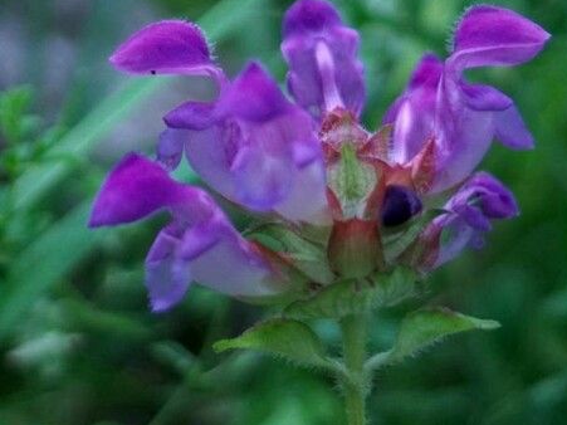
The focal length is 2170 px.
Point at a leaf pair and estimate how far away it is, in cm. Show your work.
Position in the image: (316, 351)
Edges: (215, 348), (497, 326)
Apparent size = sqrt((497 - 215)^2 + (348 - 326)^2) = 283 px
Actual size ≈ 2.7 cm
Distance = focal length * actual size / apparent size = 2170 * 2.7 / 283 = 20.7 cm
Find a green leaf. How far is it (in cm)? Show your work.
Position in the image: (356, 296)
Edges: (286, 314), (415, 281)
Apparent size = sqrt((415 - 286)^2 + (314 - 281)^2) = 133 px
Actual size ≈ 1.3 cm
Distance = focal length * actual size / apparent size = 2170 * 1.3 / 133 = 21.2 cm
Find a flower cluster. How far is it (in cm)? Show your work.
Position in the image: (319, 160)
Edges: (93, 209), (519, 118)
Apparent size = sqrt((519 - 93)^2 + (209 - 118)^2) = 436 px
Actual size ≈ 4.3 cm
Distance = focal length * actual size / apparent size = 2170 * 4.3 / 436 = 21.4 cm
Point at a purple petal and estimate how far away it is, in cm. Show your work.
Position in the image: (182, 237)
Edges: (107, 179), (263, 294)
Apparent size = sqrt((263 - 107)^2 + (294 - 179)^2) = 194 px
Actual size ≈ 1.9 cm
Distance = focal length * actual size / apparent size = 2170 * 1.9 / 194 = 21.3 cm
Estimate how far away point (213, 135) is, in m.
0.218
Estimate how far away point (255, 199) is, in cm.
20.5
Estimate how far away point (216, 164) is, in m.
0.219
